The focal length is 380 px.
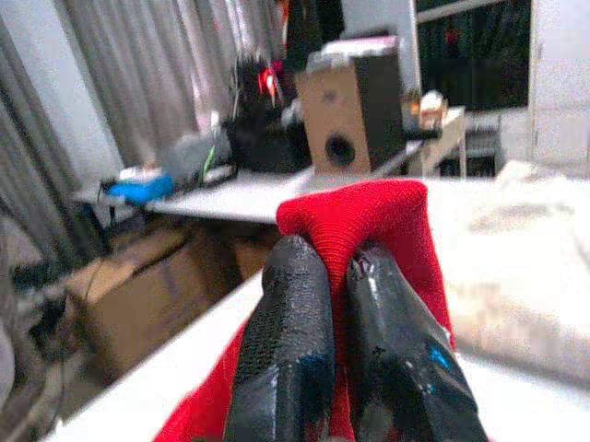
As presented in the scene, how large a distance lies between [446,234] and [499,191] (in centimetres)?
10.7

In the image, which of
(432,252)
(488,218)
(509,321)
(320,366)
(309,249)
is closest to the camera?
(320,366)

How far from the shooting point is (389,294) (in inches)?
2.64

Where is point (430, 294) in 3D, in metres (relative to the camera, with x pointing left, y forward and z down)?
(-0.041, 0.116, 0.022)

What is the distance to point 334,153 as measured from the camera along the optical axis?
1.231 m

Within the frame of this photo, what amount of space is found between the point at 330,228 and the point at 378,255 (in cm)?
1.2

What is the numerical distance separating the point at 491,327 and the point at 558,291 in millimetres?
82

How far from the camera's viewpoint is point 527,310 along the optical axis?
0.424 m

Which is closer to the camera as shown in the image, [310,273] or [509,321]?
[310,273]

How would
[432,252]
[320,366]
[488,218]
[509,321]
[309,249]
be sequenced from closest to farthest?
[320,366]
[309,249]
[432,252]
[509,321]
[488,218]

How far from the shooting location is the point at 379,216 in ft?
0.288

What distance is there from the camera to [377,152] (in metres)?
1.185

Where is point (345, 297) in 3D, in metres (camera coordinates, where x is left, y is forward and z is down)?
(-0.010, 0.076, 0.015)

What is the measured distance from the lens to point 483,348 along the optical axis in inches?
17.71

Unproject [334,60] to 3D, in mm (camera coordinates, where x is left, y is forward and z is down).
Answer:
(-113, 1124, -485)

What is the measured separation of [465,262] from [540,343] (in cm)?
14.1

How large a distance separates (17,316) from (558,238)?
1269 millimetres

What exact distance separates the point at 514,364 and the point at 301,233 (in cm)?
45.9

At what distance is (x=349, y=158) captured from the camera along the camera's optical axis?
1.200 metres

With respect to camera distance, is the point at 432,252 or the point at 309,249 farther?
the point at 432,252

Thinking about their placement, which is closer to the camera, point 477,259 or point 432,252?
point 432,252

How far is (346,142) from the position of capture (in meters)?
1.182

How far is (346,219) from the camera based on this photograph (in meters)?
0.082
